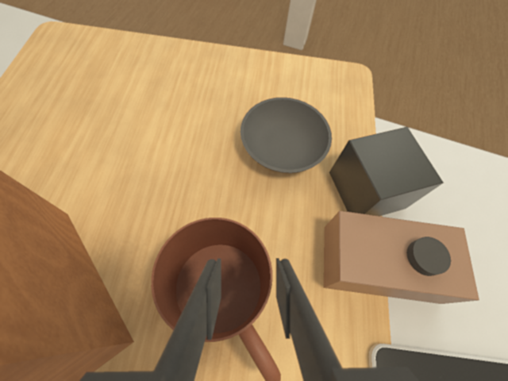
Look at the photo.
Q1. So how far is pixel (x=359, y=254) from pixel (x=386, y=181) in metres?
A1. 0.059

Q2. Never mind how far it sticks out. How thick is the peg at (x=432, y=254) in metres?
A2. 0.026

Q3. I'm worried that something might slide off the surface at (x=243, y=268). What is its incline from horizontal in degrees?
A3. 0

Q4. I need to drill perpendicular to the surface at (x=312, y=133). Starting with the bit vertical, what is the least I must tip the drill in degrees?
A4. 41

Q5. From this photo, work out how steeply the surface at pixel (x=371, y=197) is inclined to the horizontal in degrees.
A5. 90

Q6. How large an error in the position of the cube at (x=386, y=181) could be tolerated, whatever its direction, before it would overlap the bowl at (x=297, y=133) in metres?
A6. 0.010

